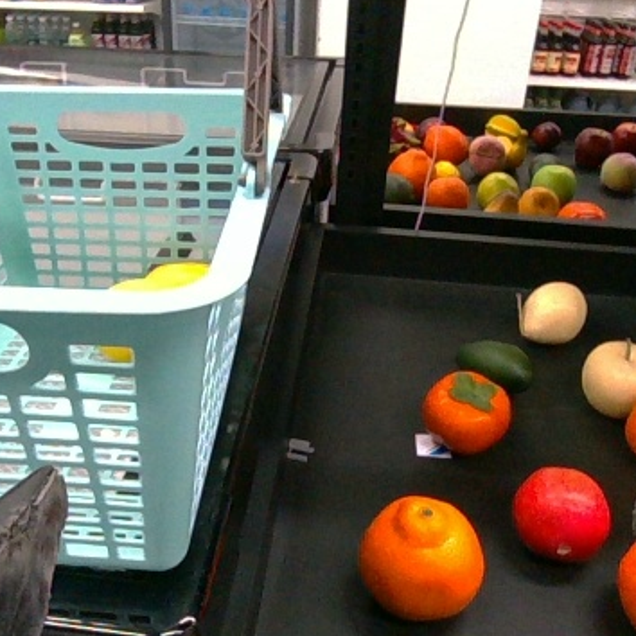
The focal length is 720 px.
From where the fingers are now, what move reaches the orange at [423, 559]? Give all three directions. Report lengths in inches. Answer in a sentence.
The displacement from the fingertips to the orange at [423, 559] in the end-effector frame is 3.5 in to the right, 12.7 in down and 11.5 in forward.
